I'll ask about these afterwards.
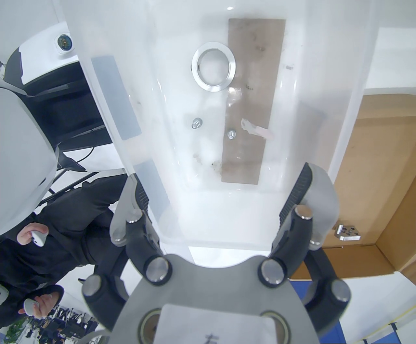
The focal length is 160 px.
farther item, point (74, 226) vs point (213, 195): point (74, 226)
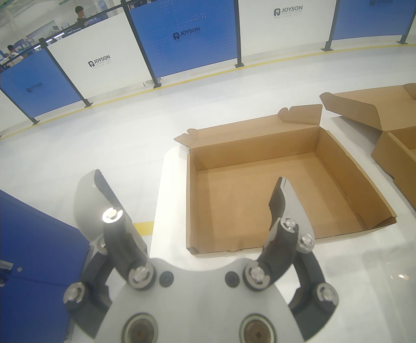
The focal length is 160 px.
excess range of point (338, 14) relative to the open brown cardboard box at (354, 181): 176.1 cm
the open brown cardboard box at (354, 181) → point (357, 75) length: 265.8 cm
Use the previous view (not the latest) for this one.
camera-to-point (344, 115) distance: 11.3 cm
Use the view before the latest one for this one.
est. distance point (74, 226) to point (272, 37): 106.5 cm
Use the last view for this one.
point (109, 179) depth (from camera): 154.5 cm
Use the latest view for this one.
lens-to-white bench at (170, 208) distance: 35.8 cm
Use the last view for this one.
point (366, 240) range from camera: 24.4 cm
